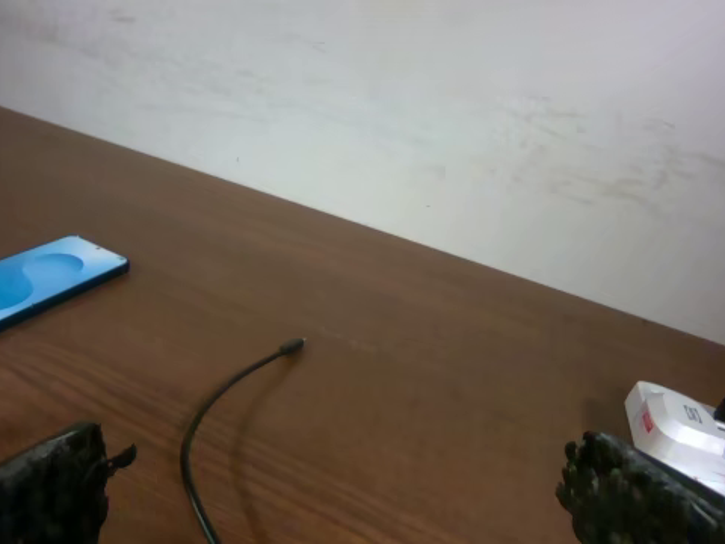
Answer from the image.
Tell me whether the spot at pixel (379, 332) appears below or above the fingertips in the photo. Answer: The spot at pixel (379, 332) appears above the fingertips in the photo.
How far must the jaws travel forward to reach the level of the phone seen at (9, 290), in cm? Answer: Still 25.9 centimetres.
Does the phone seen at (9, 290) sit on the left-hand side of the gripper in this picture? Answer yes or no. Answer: yes
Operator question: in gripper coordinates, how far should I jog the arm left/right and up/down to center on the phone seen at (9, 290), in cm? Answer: Move the gripper 25.8 centimetres to the left and 9.8 centimetres down.
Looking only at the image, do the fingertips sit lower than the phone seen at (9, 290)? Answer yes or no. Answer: Yes.
